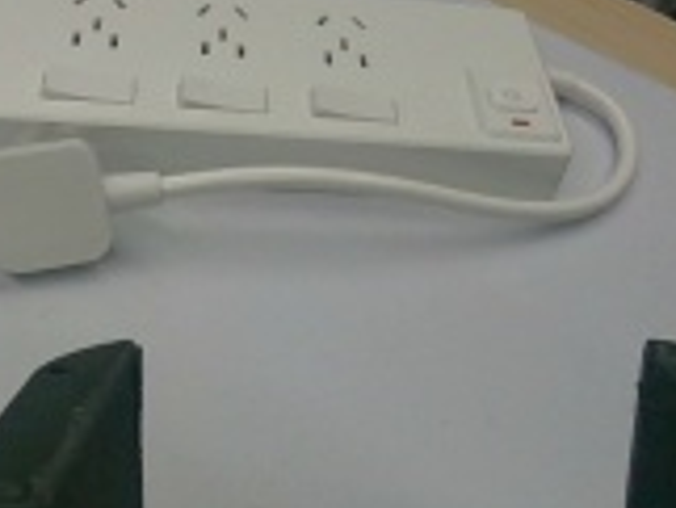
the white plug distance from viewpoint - 26.5 centimetres
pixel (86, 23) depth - 32.9 centimetres
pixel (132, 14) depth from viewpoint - 33.6 centimetres
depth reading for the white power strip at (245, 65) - 32.6 centimetres
